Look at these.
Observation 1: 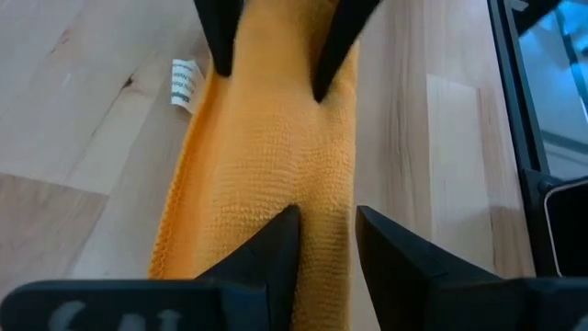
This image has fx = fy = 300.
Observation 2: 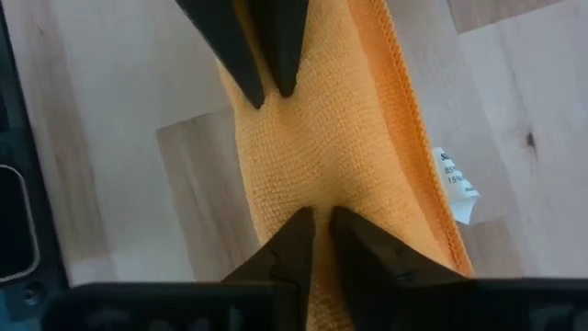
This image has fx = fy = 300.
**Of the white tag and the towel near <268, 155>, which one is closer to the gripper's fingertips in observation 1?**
the towel

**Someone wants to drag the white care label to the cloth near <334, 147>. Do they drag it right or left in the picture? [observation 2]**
left

